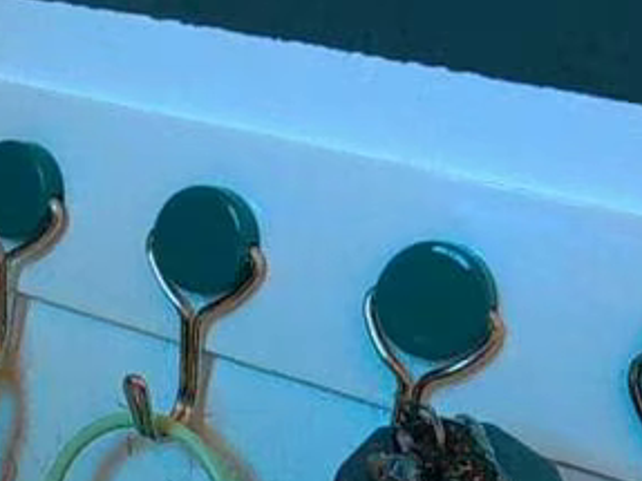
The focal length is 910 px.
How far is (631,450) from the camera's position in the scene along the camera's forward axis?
12.8cm

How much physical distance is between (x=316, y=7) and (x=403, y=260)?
47mm

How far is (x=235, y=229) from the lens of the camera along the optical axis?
0.15m

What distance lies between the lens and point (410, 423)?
101mm

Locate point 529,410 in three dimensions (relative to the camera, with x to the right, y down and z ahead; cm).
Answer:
(3.2, 2.6, 13.4)

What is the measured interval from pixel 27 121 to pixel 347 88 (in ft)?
0.21

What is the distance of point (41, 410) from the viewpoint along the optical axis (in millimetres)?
171

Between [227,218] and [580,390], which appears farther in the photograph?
[227,218]

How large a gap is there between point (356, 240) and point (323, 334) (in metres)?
0.02

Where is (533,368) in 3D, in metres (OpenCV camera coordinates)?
(0.032, 0.019, 0.135)

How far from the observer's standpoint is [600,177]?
0.14 m

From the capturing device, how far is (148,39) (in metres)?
0.17

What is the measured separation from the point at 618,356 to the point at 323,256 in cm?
5.0

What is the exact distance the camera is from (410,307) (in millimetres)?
141

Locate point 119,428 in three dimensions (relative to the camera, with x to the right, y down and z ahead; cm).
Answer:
(-3.7, 3.5, 16.5)

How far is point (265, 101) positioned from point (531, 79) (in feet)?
0.15

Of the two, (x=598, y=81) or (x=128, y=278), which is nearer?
(x=598, y=81)

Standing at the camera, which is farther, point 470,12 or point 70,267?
point 70,267

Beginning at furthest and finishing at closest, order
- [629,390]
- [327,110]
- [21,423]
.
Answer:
[21,423]
[327,110]
[629,390]

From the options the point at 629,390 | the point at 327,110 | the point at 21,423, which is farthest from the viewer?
the point at 21,423

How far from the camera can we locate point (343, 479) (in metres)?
0.09

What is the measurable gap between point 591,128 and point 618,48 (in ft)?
0.04

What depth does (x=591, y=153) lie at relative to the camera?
0.445 feet
